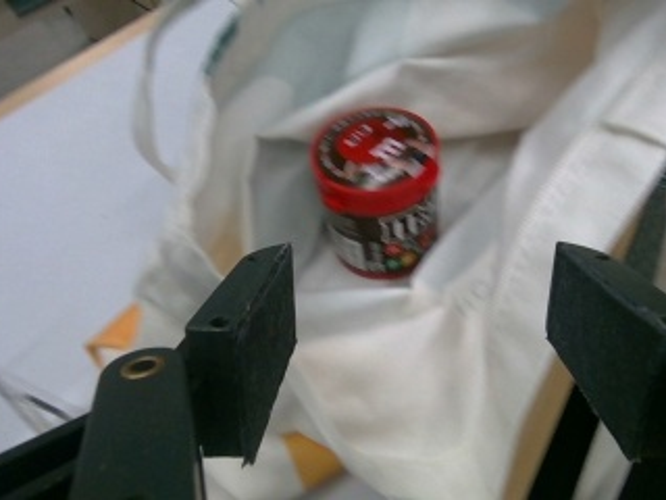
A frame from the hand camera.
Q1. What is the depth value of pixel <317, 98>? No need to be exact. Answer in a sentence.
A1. Pixel <317, 98> is at a depth of 289 millimeters.

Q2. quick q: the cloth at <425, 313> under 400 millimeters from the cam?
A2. yes

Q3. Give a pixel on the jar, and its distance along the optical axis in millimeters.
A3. <375, 188>, 206 millimeters

